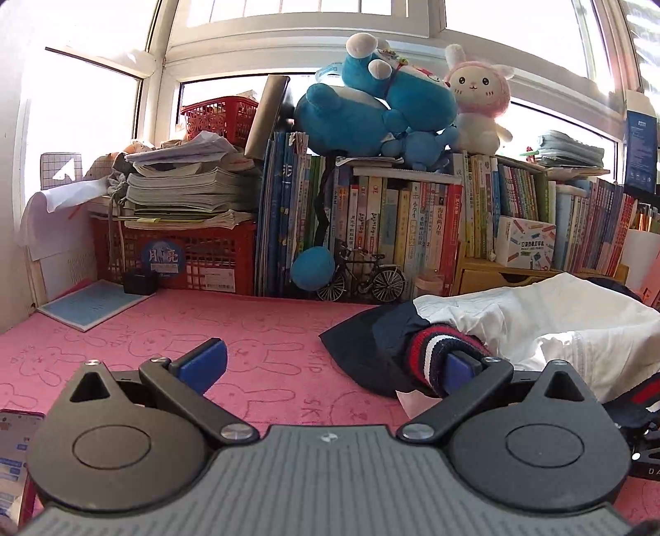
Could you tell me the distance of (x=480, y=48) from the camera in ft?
1.801

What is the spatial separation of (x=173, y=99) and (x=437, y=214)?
2.334ft

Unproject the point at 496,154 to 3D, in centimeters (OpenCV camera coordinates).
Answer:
(34.4, -22.9, 53.4)

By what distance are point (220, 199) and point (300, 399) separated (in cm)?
32.3

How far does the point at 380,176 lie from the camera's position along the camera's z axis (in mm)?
513

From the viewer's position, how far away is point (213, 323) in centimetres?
42.0

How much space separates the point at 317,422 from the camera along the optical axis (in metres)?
0.250

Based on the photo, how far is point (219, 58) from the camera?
2.034 feet

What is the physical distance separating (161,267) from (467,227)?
0.597m

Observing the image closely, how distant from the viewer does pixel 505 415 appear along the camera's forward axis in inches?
2.30

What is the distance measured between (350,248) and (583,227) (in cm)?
51.6

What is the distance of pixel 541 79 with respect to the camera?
1.785 feet

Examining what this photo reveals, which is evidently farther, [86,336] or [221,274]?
[221,274]

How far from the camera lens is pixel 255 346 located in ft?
1.216

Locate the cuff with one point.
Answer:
[437,351]

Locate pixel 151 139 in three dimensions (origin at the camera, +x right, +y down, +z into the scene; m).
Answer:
(-0.466, -0.335, 0.670)

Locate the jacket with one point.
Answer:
(549,326)

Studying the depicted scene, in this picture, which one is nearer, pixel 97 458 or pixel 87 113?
pixel 97 458

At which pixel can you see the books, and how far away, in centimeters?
(396,223), 54.4 centimeters

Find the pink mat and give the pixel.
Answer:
(231,342)
